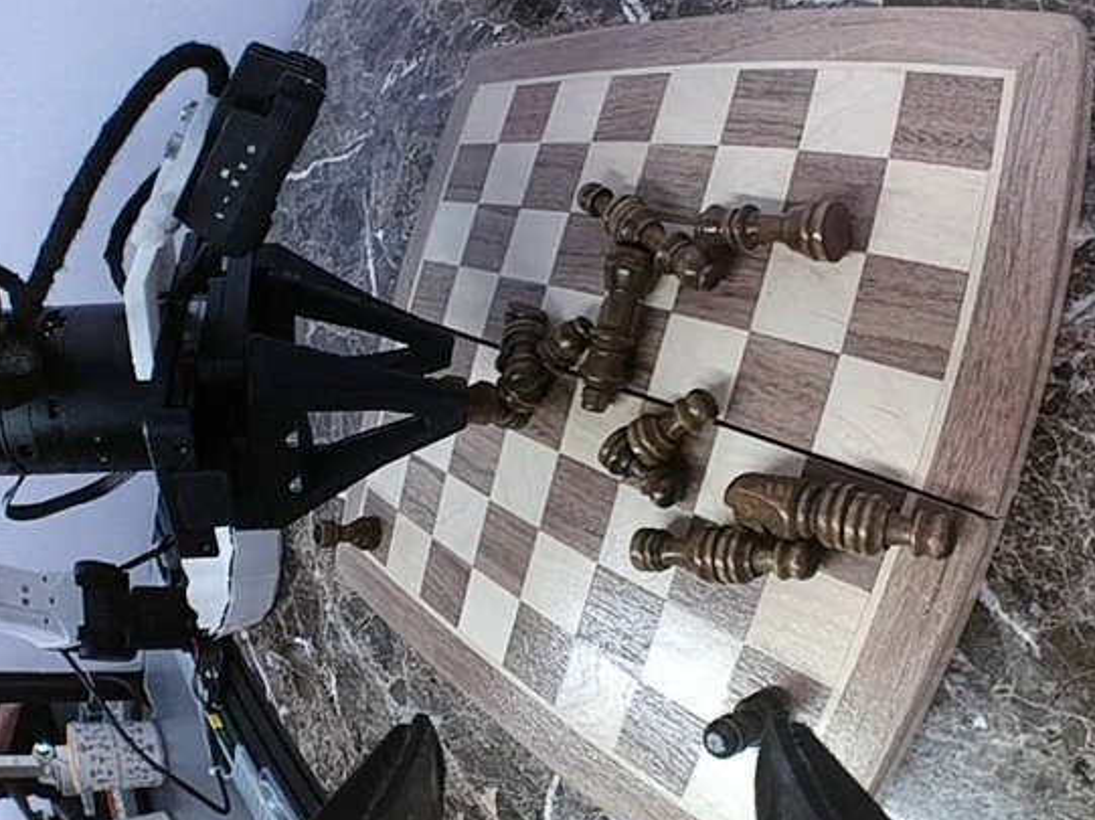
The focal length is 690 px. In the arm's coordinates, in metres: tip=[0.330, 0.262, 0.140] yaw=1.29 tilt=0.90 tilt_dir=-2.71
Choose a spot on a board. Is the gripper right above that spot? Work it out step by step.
Board: pixel (883, 369)
Spot straight below the gripper: (846, 652)
Gap right in the image ≈ 0.015 m
Gap up in the image ≈ 0.076 m
Image right, in the arm's axes = (cos(yaw), sin(yaw)) = (cos(1.29), sin(1.29)) = (0.277, 0.961)
Image up, in the arm's axes = (-sin(yaw), cos(yaw)) = (-0.961, 0.277)
Move = gap right · image right + gap up · image up = 0.015 · (0.277, 0.961) + 0.076 · (-0.961, 0.277) = (-0.069, 0.035) m
Target = tip + move = (0.330, 0.262) + (-0.069, 0.035) = (0.261, 0.297) m
Length of the move = √((-0.069)² + 0.035²) = 0.077 m
Lined up (within 0.02 m)? 0.077 ≥ 0.02, so no
